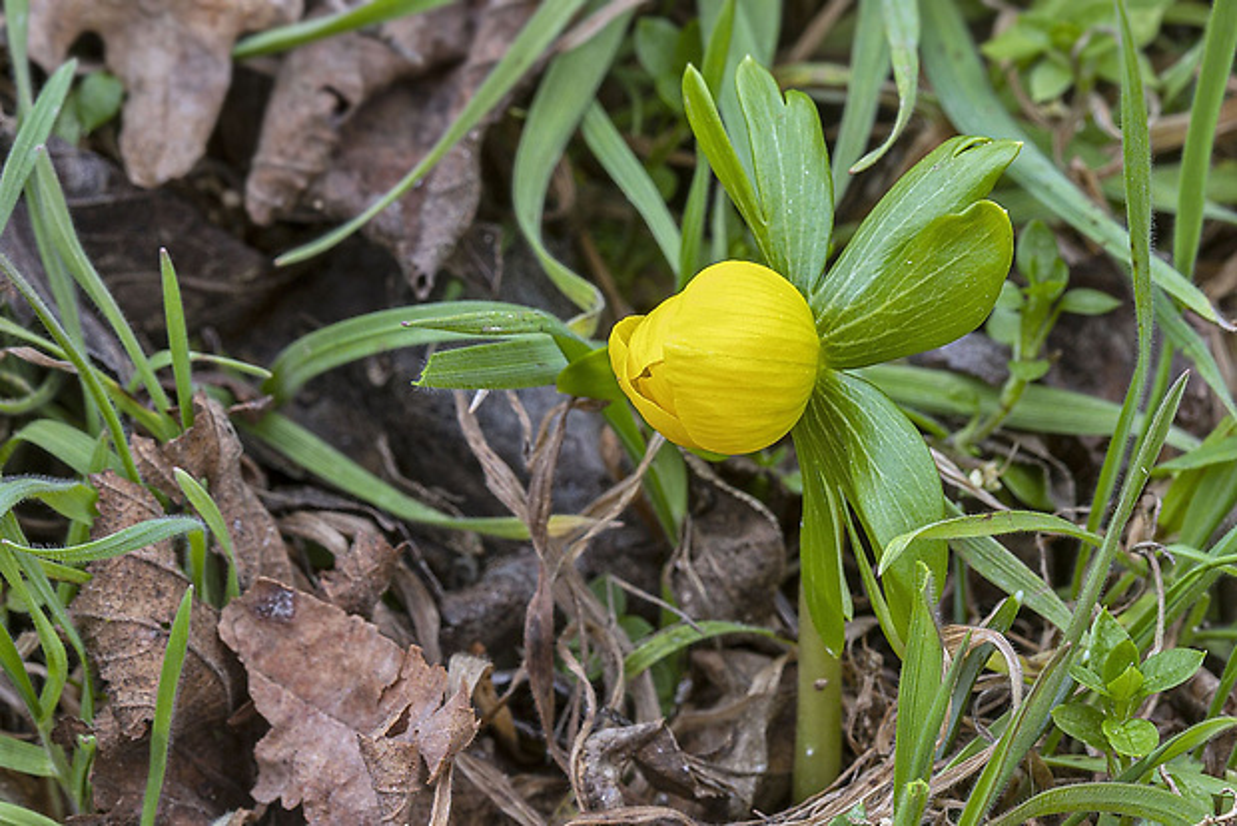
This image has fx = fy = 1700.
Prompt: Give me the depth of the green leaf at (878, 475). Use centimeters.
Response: 17.2cm.

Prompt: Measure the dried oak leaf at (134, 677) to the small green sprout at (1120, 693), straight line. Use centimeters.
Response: 10.9cm.

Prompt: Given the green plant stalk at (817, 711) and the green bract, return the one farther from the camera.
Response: The green plant stalk.

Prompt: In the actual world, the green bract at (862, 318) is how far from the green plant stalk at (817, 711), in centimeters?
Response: 5.3cm.

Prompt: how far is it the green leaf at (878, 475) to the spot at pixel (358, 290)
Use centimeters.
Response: 10.9cm.

